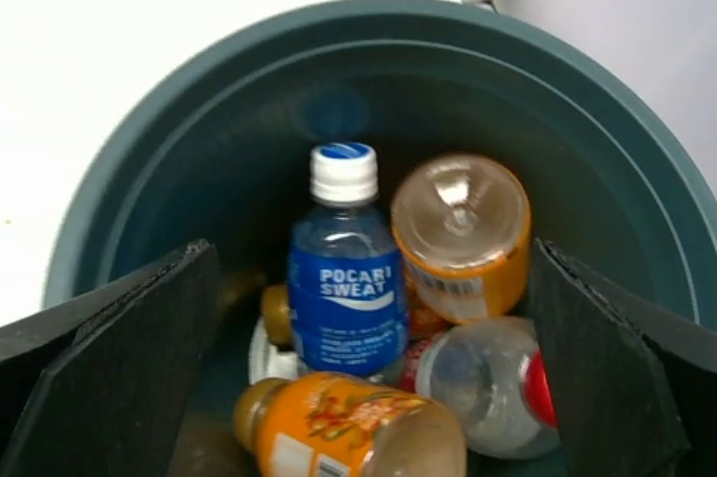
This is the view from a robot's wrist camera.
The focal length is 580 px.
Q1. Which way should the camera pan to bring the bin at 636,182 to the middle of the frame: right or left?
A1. right

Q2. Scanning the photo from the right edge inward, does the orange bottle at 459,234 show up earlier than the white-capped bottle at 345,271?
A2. yes

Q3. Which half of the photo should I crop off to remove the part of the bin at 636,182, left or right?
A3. right

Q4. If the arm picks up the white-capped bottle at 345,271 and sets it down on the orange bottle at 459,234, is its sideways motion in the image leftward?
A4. no

